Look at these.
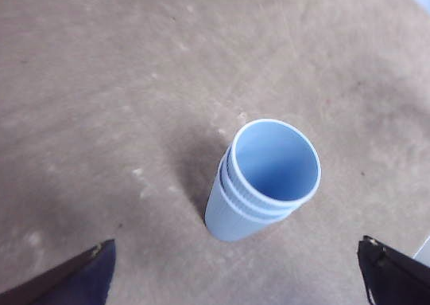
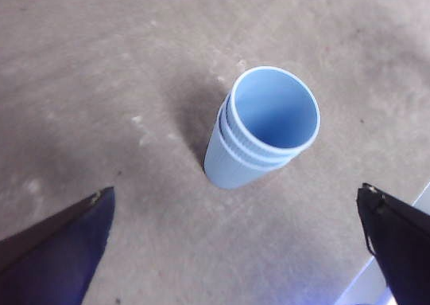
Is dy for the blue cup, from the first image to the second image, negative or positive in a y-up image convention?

positive

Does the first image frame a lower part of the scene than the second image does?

no

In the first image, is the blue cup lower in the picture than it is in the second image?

yes

